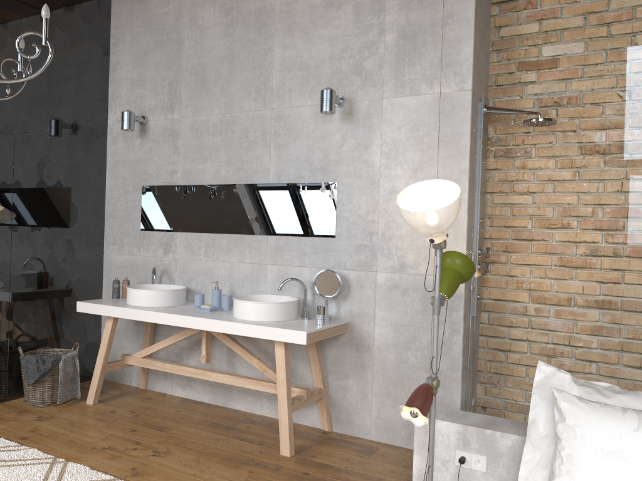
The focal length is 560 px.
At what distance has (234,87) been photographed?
13.8 ft

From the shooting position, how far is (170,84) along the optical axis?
451 centimetres

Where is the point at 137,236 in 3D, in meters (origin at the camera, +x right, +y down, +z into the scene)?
(-1.54, -0.03, 4.68)

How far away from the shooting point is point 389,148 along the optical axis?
11.8ft

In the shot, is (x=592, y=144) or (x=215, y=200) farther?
(x=215, y=200)

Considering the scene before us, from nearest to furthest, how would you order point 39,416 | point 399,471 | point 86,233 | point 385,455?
point 399,471 < point 385,455 < point 39,416 < point 86,233

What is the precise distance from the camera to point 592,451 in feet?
6.26

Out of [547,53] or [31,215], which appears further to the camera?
[31,215]

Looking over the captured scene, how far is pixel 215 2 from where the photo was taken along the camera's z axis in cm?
430

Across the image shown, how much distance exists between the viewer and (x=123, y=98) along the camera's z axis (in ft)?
15.7

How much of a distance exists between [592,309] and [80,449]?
115 inches

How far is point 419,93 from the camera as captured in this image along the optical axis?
3.49m

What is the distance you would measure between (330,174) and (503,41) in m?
1.49

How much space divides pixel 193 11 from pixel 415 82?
202 cm

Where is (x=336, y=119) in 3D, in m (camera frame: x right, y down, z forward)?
(0.11, -0.82, 3.78)

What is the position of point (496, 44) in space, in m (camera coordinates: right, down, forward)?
(0.84, -0.94, 2.65)

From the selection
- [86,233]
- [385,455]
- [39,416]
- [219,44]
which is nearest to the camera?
[385,455]

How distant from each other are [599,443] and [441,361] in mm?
935

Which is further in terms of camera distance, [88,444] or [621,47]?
[88,444]

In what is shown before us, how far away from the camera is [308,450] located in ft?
11.2

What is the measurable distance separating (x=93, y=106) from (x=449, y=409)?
12.5 ft

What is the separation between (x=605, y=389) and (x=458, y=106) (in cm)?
143

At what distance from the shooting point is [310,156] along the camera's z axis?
12.7ft
